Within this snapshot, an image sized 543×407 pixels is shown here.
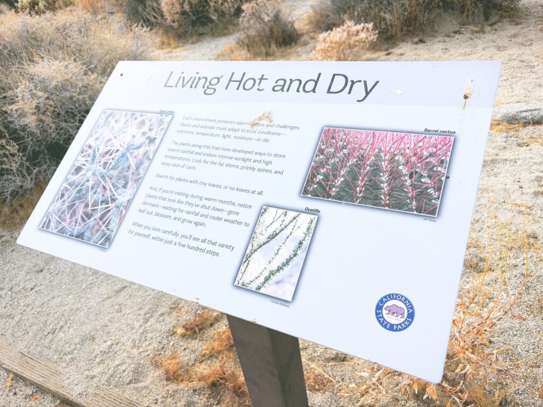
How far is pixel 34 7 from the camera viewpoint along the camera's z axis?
26.3 feet

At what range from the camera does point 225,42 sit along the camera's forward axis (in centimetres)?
653

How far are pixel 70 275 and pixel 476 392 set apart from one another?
272 cm

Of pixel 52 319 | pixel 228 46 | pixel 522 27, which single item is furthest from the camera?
pixel 228 46

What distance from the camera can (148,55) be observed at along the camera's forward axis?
521 cm

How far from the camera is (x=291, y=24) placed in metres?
5.80

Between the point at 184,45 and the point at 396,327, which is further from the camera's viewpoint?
the point at 184,45

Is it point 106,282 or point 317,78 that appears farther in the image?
point 106,282

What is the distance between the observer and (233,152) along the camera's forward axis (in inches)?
56.7

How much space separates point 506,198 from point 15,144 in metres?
3.72

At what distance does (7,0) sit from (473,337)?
10.4 metres

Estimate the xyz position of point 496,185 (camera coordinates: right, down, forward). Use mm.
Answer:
(1446, -117, 2766)

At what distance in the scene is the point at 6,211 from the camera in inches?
148

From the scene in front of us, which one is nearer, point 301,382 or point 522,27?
point 301,382

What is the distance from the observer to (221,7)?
678cm

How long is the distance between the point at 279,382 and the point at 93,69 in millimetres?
3878

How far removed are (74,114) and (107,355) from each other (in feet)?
7.88

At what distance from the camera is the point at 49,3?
8055 mm

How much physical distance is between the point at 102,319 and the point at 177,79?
5.55 ft

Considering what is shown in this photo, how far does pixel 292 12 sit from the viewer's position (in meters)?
6.77

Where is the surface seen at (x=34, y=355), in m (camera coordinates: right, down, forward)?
(-1.38, 0.89, 2.52)

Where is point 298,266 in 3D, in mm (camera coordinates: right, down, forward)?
(72, 168, 1152)

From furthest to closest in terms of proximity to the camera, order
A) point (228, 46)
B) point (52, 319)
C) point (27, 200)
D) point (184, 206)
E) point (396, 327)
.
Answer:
point (228, 46)
point (27, 200)
point (52, 319)
point (184, 206)
point (396, 327)
